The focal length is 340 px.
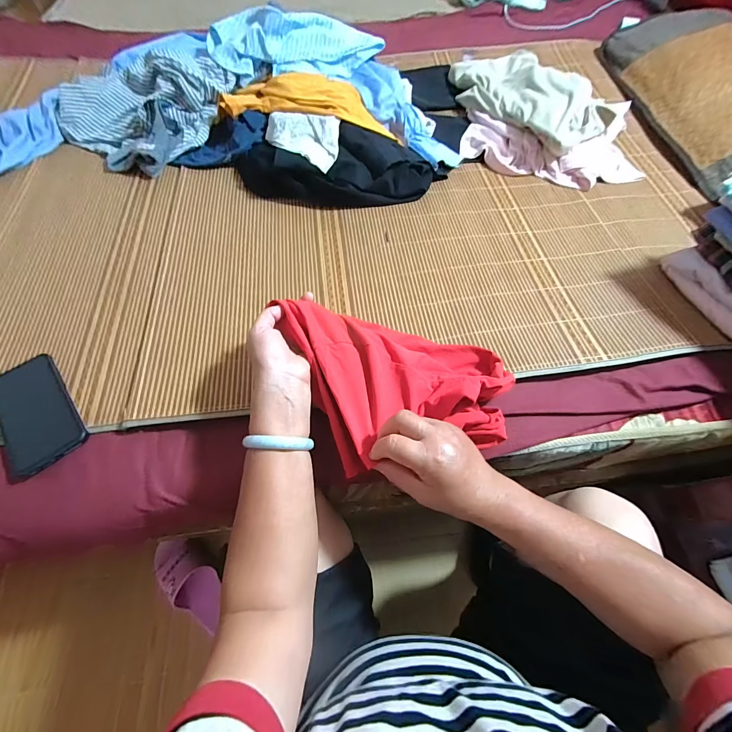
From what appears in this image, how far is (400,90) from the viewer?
0.726 metres

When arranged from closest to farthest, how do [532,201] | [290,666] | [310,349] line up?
[290,666] → [310,349] → [532,201]

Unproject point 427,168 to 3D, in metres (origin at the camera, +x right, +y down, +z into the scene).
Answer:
(0.117, -0.377, 0.643)

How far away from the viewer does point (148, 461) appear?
0.416 metres

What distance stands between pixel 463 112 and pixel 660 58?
484 mm

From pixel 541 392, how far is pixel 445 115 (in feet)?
2.370

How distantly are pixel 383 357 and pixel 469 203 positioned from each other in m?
0.451

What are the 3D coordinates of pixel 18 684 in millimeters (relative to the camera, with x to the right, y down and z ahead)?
(-670, 614, 647)

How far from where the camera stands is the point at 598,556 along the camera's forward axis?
303 millimetres

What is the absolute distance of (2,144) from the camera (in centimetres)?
64.1

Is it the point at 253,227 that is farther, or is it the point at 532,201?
the point at 532,201

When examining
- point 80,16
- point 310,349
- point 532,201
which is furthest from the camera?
point 80,16

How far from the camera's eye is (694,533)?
1.615 feet

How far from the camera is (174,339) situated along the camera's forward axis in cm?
49.6

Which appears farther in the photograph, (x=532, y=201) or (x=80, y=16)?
(x=80, y=16)

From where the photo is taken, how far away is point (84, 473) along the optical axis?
407 mm

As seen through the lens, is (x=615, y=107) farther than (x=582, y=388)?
Yes

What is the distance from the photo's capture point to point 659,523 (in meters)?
0.527

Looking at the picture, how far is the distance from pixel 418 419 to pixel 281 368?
0.157 meters

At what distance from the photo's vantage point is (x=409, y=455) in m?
0.309

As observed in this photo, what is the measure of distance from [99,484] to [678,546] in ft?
2.613

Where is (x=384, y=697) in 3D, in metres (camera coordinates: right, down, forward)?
(0.015, 0.254, 0.258)

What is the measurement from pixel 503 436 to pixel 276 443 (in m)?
0.261
